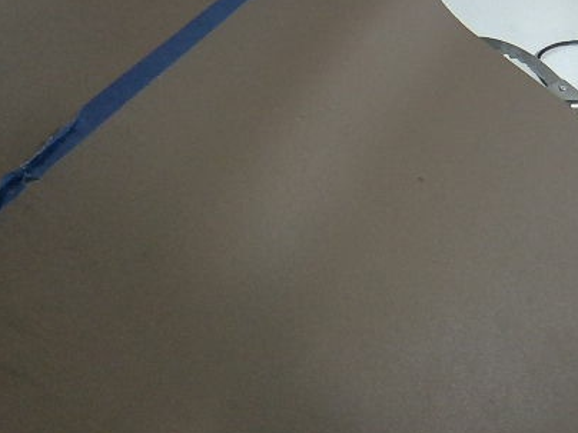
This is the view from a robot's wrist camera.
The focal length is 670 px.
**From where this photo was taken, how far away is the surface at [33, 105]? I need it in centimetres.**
approximately 25.0 cm

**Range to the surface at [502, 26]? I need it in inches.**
approximately 22.5 in

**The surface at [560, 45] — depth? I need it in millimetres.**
approximately 589 mm

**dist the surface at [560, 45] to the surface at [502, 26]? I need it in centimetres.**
approximately 6.2 cm

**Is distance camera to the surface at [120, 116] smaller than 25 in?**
yes

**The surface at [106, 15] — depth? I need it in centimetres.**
approximately 28.1 cm

